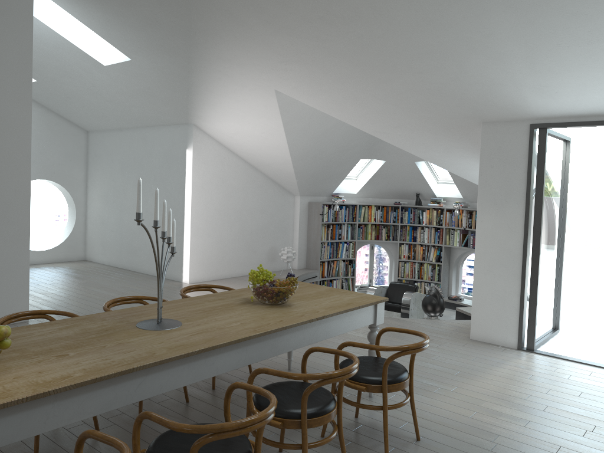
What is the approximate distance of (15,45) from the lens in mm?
5728

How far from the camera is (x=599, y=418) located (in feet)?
12.9

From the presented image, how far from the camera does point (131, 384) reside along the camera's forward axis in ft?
7.95

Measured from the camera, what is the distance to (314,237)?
1058 cm

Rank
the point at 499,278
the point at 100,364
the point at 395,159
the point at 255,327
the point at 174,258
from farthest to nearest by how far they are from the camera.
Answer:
the point at 395,159, the point at 174,258, the point at 499,278, the point at 255,327, the point at 100,364

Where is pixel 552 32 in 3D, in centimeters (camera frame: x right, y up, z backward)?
(203, 145, -425)

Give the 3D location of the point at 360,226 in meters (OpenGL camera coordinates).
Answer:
(1.25, -0.33, -11.18)

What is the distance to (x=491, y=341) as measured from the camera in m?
5.79

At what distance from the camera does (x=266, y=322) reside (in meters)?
3.25

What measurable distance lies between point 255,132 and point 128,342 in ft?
18.5

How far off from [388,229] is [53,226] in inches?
456

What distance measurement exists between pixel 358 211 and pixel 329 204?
2.05 feet

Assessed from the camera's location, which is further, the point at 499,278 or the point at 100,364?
the point at 499,278

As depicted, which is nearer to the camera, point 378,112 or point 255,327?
point 255,327

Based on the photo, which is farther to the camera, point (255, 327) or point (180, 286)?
point (180, 286)

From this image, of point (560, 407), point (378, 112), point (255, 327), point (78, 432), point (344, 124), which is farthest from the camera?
point (344, 124)

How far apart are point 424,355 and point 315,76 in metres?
3.26

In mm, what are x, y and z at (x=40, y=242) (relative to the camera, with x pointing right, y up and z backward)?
(-6630, -811, -13282)

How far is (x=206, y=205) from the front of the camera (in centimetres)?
878

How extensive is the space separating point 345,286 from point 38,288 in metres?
5.84

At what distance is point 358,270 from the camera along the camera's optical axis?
27551 millimetres

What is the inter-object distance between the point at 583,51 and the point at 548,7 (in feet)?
1.96

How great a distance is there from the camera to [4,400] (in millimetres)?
1982
